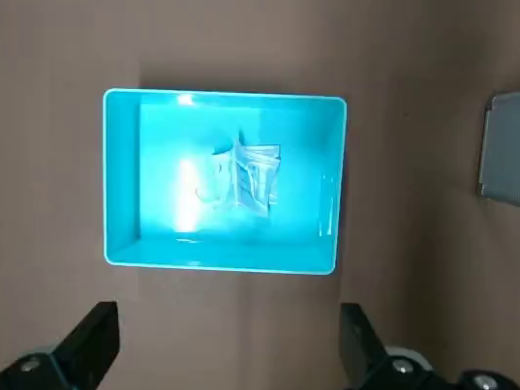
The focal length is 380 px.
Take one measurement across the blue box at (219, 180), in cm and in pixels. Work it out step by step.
Real span ≈ 32.3 cm
Opposite edges: (103, 176), (339, 186)
Apparent span = √((339 - 103)² + (186 - 176)²) = 236 px
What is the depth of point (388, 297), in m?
0.623
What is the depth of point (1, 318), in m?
0.637
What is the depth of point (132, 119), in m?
0.572
